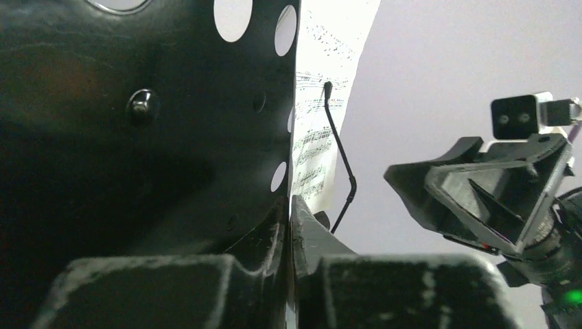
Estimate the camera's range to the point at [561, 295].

268mm

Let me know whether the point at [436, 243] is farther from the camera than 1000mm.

no

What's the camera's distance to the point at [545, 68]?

491mm

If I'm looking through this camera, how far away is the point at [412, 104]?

530mm

